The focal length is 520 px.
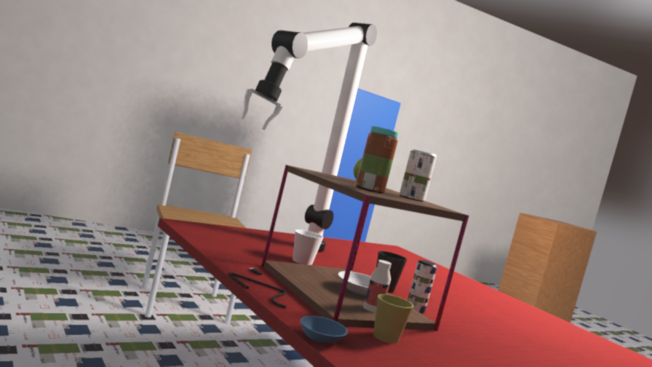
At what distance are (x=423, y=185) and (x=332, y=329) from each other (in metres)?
0.436

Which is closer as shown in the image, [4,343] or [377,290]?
[377,290]

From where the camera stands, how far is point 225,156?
2.847 metres

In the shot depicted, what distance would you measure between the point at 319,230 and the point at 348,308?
0.636 m

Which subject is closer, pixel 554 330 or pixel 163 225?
pixel 554 330

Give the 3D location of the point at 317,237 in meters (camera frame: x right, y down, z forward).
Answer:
(-0.025, 0.165, 1.595)

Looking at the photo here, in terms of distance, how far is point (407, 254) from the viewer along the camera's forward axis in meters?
2.231

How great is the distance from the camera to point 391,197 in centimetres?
119.2

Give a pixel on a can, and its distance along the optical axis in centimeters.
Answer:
(422, 285), 137.2 centimeters

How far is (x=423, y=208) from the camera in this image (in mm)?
1180

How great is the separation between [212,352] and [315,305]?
123.0 centimetres

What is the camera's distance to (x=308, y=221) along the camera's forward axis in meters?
1.843

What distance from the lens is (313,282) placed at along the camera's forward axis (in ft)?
4.455

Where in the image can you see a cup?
(305,246)

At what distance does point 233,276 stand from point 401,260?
0.485 metres

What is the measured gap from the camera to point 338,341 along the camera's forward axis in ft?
3.299

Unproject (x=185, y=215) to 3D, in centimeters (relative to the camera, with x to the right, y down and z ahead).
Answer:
(-70.7, 16.3, 262.9)

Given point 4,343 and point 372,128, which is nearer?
point 372,128

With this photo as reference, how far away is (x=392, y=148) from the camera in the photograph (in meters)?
1.209
